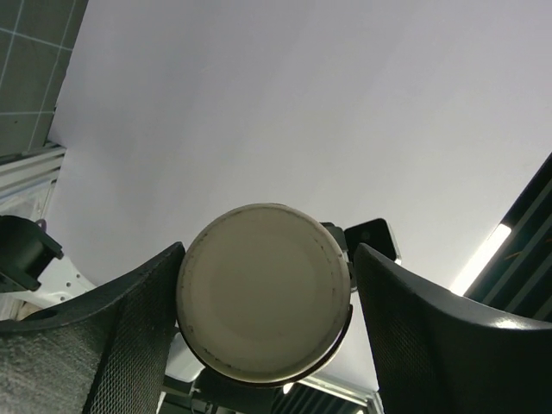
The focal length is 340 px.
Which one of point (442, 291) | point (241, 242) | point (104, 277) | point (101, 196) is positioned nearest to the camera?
point (442, 291)

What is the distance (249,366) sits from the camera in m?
0.117

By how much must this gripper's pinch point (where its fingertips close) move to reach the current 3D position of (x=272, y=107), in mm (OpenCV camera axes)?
(-6, -214, 505)

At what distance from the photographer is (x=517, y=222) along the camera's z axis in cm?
229.4

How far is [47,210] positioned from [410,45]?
0.801 metres

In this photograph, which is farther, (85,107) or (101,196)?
(101,196)

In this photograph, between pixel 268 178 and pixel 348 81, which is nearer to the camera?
pixel 348 81

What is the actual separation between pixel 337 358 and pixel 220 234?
2.822 ft

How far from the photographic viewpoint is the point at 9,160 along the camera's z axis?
522 millimetres

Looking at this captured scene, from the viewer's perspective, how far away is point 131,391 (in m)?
0.090

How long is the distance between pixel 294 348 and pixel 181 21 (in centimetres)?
63.6

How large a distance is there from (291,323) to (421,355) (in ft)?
0.161

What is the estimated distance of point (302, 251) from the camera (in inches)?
5.11

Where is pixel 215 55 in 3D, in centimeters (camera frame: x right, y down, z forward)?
(-11.3, -28.1, 61.8)

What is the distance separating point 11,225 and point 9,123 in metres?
0.184

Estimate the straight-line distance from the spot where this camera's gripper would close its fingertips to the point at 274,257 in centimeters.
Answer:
2.0

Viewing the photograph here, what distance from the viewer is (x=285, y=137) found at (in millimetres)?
675

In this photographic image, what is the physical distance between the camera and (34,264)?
0.393 metres

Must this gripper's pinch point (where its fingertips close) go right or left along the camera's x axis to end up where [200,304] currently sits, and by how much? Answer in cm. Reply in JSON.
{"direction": "left", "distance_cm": 2.5}

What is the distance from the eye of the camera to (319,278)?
4.95 inches

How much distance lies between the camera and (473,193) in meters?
0.731

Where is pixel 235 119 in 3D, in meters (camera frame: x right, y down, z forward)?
(-0.082, -0.174, 0.660)

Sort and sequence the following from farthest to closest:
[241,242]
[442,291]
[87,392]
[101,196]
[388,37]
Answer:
[101,196] → [388,37] → [241,242] → [442,291] → [87,392]

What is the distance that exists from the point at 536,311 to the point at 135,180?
244.1 cm

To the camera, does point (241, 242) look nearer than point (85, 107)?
Yes

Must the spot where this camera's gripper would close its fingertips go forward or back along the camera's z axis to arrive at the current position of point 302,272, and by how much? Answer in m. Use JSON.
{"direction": "back", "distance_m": 0.023}

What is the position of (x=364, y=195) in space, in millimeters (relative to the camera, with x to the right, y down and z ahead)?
(187, -29, 724)
